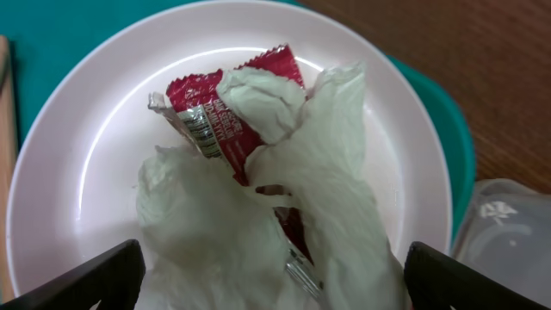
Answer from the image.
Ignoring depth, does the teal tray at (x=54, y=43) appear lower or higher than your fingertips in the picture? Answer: higher
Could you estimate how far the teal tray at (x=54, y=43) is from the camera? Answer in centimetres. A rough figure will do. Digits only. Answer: 13
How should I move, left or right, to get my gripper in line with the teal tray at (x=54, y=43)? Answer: left
